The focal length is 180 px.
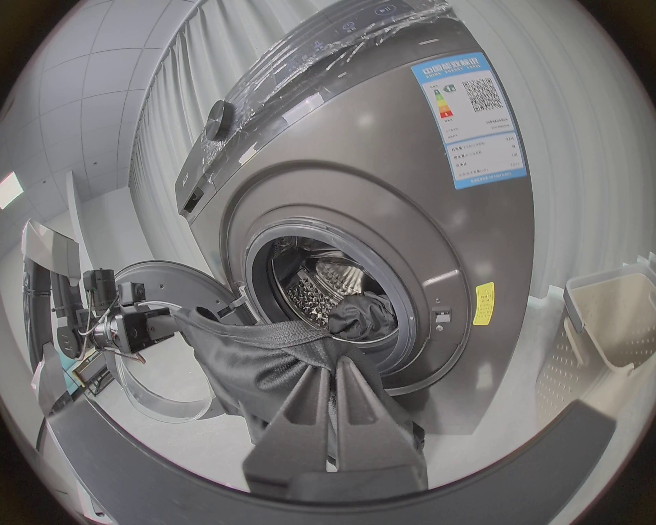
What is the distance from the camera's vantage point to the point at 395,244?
17.7cm

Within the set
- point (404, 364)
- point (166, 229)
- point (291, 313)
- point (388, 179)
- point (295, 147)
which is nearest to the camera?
point (388, 179)

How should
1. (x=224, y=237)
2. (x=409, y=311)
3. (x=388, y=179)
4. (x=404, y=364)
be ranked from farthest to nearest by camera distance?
1. (x=224, y=237)
2. (x=404, y=364)
3. (x=409, y=311)
4. (x=388, y=179)

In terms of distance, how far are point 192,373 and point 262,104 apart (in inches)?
22.18

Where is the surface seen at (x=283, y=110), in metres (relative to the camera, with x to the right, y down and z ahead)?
(-0.048, -0.161, 0.150)

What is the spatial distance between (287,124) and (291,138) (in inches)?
0.62

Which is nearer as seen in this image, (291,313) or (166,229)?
(291,313)

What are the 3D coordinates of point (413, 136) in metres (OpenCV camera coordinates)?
(0.070, -0.103, 0.118)

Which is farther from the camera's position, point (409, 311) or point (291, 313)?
point (291, 313)

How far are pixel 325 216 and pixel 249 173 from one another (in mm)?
121

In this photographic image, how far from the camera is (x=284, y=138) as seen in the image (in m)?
0.167

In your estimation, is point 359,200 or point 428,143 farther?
point 359,200

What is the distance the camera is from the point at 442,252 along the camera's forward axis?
0.502ft

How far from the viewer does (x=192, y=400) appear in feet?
1.086

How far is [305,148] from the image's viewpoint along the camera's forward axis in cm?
16.4

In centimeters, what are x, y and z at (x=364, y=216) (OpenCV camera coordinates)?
(3.7, -4.7, 17.9)

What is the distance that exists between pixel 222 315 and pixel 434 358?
41.1 centimetres

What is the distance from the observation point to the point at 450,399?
0.751ft

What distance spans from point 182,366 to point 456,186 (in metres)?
0.600

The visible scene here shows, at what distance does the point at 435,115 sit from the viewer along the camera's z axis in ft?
0.333

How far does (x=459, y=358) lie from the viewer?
189mm

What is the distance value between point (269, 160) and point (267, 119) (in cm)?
4.9

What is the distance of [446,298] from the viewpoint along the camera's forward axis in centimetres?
17.1
